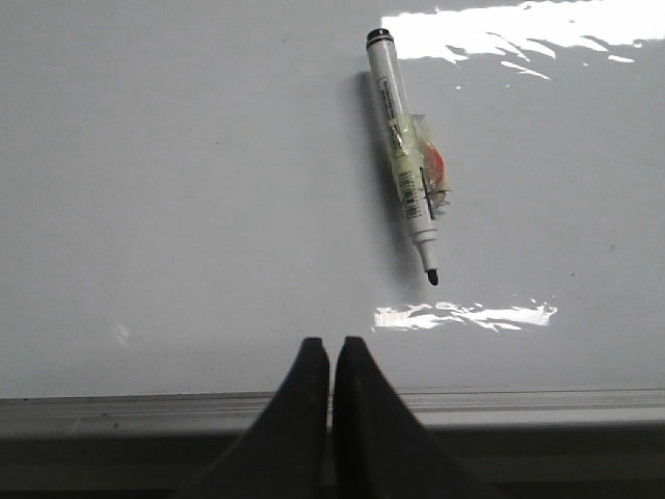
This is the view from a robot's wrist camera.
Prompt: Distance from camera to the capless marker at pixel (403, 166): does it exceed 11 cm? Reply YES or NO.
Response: YES

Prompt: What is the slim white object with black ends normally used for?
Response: It is normally used for writing or drawing.

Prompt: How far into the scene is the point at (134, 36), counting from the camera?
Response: Measured from the camera, the point at (134, 36) is 30.8 cm away.

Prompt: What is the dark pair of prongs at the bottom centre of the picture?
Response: The gripper's fingers

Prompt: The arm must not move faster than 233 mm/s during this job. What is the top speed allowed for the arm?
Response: The arm's top allowed speed is 233 mm/s.

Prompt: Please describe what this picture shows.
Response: A white marker with a black tip and some yellowish and red material stuck to its side is against a glossy pale surface, with dark gripper fingers at the bottom.

